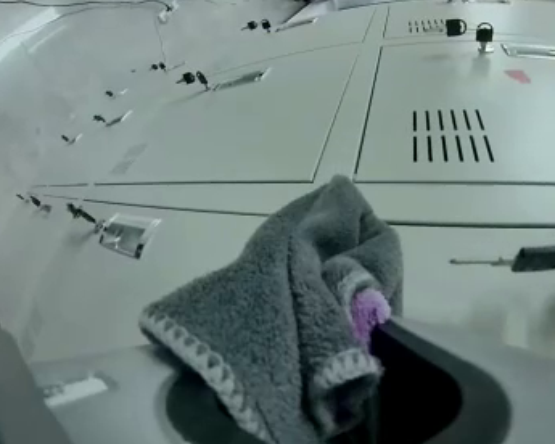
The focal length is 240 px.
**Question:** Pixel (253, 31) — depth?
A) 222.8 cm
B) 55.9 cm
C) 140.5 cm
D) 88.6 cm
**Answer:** B

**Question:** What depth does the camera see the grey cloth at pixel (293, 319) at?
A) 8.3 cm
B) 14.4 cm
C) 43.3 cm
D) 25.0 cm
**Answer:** A

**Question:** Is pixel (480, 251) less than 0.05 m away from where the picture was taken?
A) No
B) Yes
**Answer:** A

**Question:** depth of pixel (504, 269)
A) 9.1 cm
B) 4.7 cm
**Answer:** A

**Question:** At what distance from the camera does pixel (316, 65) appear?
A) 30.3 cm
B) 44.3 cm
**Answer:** A

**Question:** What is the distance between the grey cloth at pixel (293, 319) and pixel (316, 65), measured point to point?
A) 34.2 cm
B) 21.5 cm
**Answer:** A

